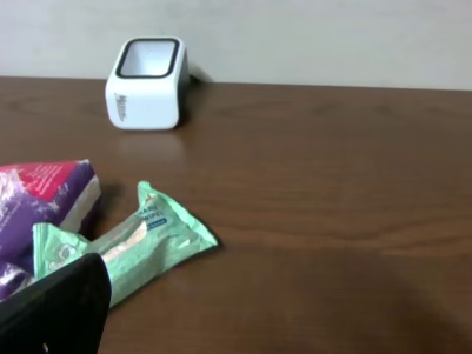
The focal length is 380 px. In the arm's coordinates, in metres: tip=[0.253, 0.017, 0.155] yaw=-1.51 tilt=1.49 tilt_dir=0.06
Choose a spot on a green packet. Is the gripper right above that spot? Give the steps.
Green packet: at (124, 245)
Where the gripper would land: below the image
Offset right in the image ≈ -0.115 m
Offset up in the image ≈ 0.128 m
Image right, in the arm's axes = (cos(yaw), sin(yaw)) = (cos(-1.51), sin(-1.51)) = (0.061, -0.998)
Image up, in the arm's axes = (-sin(yaw), cos(yaw)) = (0.998, 0.061)
Move = offset right × image right + offset up × image up = -0.115 × (0.061, -0.998) + 0.128 × (0.998, 0.061) = (0.121, 0.123) m
Target = tip + move = (0.253, 0.017) + (0.121, 0.123) = (0.374, 0.140) m
Distance to move = √(0.121² + 0.123²) = 0.173 m
Lined up (within 0.02 m)? 0.173 ≥ 0.02, so no
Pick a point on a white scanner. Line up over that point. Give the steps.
White scanner: at (146, 84)
Where the gripper would land: below the image
Offset right in the image ≈ -0.173 m
Offset up in the image ≈ 0.359 m
Image right, in the arm's axes = (cos(yaw), sin(yaw)) = (cos(-1.51), sin(-1.51)) = (0.061, -0.998)
Image up, in the arm's axes = (-sin(yaw), cos(yaw)) = (0.998, 0.061)
Move = offset right × image right + offset up × image up = -0.173 × (0.061, -0.998) + 0.359 × (0.998, 0.061) = (0.348, 0.195) m
Target = tip + move = (0.253, 0.017) + (0.348, 0.195) = (0.601, 0.212) m
Distance to move = √(0.348² + 0.195²) = 0.399 m
Lined up before moving (within 0.02 m)? 0.399 ≥ 0.02, so no
